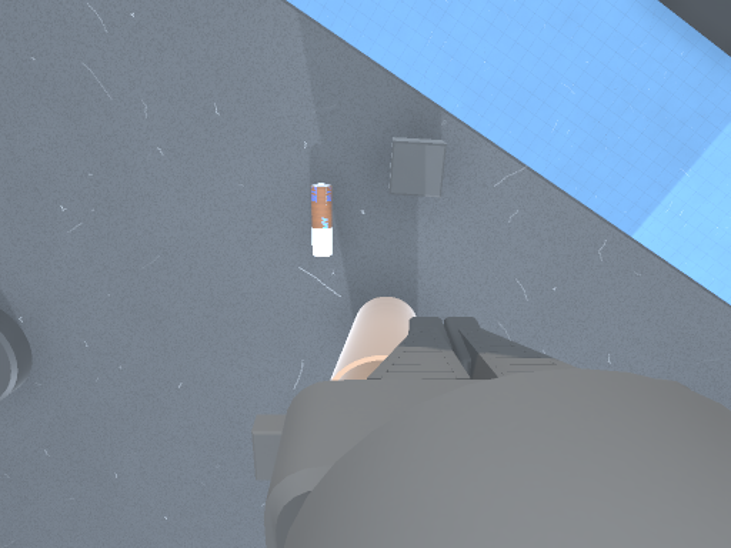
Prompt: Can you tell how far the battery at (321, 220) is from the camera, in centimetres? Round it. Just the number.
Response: 34

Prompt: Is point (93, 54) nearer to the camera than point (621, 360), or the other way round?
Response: point (93, 54)

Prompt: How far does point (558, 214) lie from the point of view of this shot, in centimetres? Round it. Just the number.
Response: 35

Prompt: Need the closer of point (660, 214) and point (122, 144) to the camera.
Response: point (122, 144)

